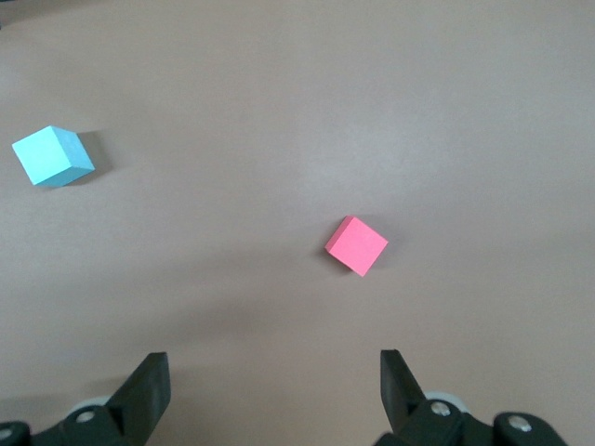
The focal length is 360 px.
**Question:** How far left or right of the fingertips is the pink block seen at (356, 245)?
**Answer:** Right by 9.1 centimetres

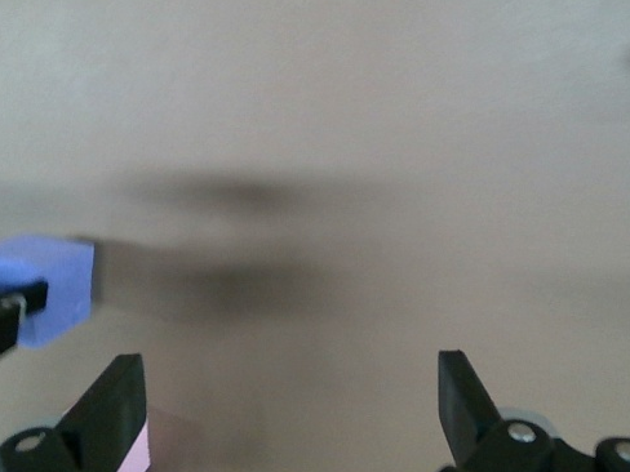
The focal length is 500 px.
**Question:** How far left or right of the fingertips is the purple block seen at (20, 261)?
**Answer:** Left by 19.9 centimetres

